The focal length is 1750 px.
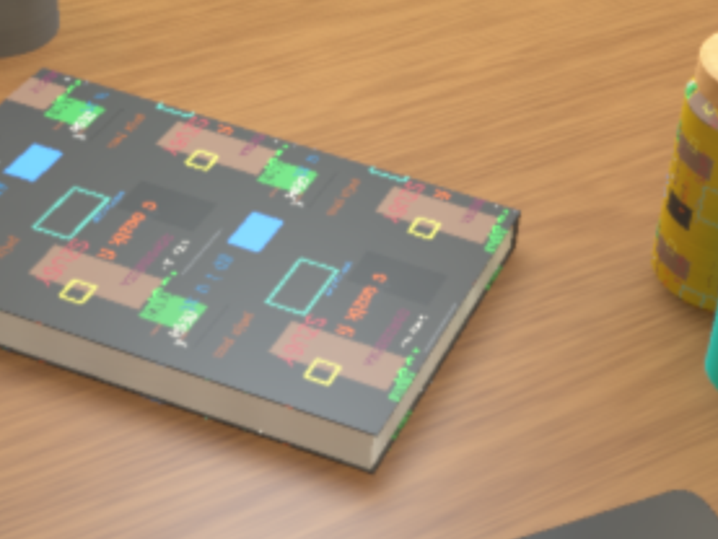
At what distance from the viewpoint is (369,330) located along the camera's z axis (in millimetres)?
683

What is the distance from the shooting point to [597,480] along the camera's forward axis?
2.139ft

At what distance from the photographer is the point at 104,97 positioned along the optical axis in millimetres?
803

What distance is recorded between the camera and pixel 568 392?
0.691m

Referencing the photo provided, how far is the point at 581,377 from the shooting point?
2.294 feet

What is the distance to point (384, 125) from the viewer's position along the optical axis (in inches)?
32.94

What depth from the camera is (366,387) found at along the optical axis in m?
0.656
